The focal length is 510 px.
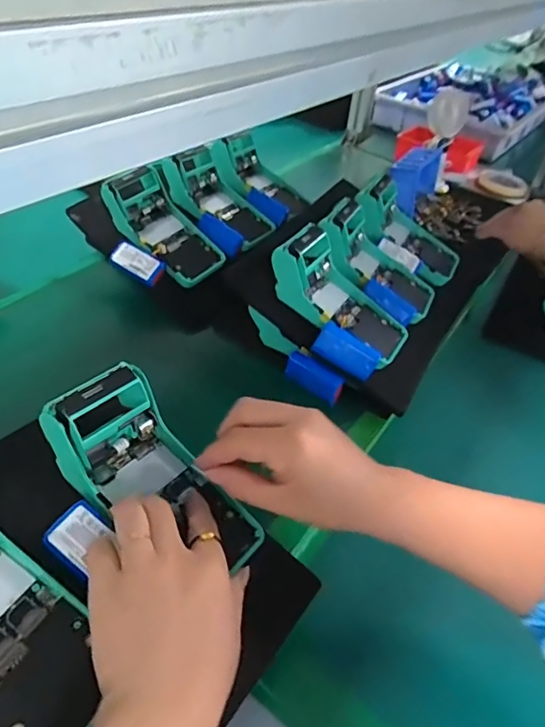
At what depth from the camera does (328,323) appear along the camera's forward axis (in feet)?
1.78

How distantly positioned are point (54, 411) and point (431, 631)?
1.051 feet

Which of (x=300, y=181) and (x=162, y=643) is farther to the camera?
(x=300, y=181)

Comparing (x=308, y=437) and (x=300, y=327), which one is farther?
(x=300, y=327)

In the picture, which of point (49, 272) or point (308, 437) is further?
point (49, 272)

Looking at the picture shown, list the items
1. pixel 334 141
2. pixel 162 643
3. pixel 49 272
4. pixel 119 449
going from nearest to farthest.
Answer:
pixel 162 643, pixel 119 449, pixel 49 272, pixel 334 141

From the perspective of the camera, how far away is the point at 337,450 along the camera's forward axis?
1.084ft

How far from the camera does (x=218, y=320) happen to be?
0.64 m

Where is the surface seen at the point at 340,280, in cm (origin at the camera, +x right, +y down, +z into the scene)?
(8.0, -9.8, 60.0)

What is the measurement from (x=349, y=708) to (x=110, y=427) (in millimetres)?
261

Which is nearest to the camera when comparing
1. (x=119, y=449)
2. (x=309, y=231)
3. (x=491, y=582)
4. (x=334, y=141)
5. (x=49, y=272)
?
(x=491, y=582)

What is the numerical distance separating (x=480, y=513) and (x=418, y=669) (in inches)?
5.49

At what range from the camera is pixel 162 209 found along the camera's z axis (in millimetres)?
710

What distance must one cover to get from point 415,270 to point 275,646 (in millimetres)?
504

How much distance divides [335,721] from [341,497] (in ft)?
0.55

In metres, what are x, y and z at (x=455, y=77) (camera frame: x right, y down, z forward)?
(0.541, -0.848, 1.503)

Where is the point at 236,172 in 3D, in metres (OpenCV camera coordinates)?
(-0.055, -0.295, 0.786)

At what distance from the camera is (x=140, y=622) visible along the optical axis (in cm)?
25.9

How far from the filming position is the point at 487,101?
1.32 m

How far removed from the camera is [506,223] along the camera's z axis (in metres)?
0.72

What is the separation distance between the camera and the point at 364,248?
0.67m

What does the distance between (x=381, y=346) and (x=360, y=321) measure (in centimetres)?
3.7

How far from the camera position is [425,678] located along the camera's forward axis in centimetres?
37.0
